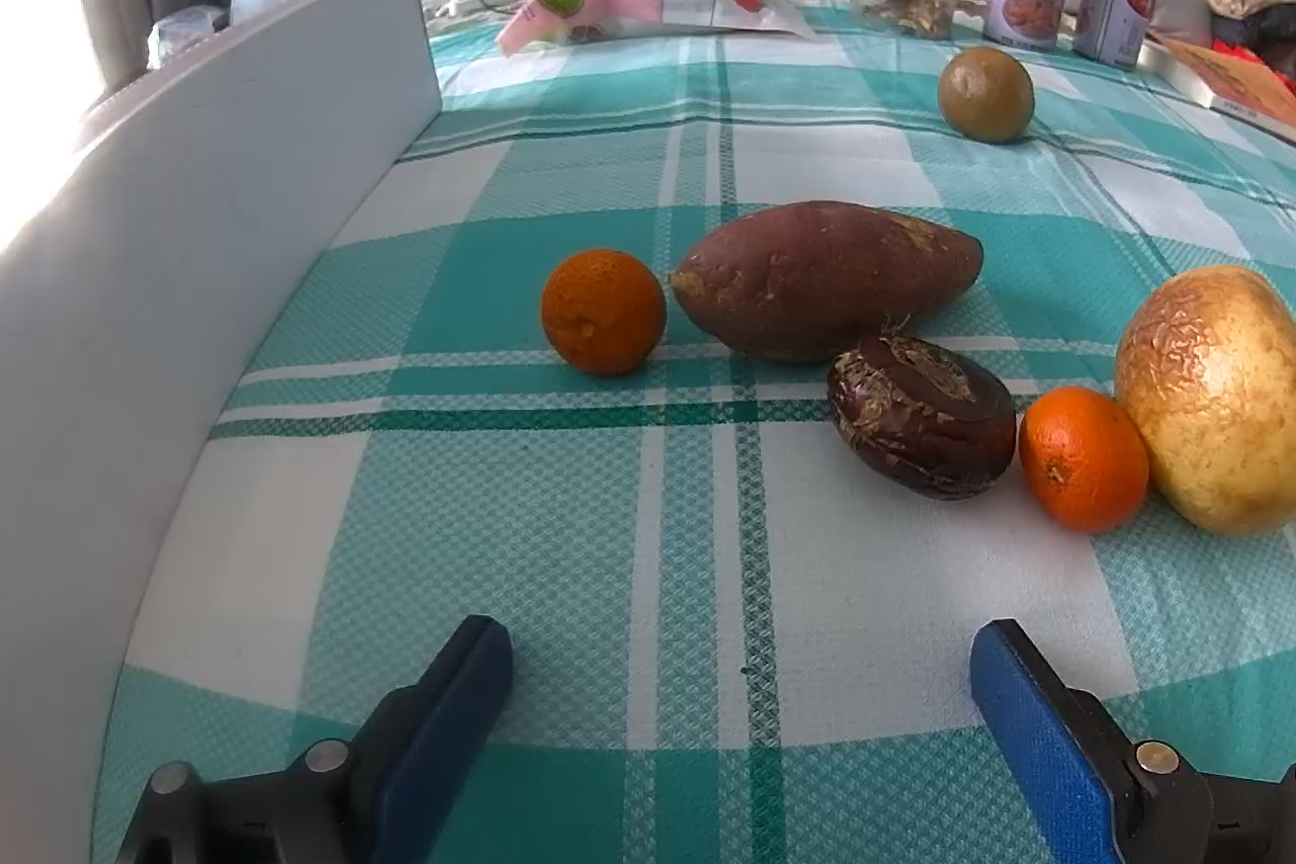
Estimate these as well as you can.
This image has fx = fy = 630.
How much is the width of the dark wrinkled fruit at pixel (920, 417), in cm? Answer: 4.4
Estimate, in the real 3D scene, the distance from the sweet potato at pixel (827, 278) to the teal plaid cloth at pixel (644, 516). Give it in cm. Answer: 6.8
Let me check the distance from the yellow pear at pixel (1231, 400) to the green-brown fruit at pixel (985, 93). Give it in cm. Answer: 20.7
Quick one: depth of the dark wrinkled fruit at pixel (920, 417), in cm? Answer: 12.0
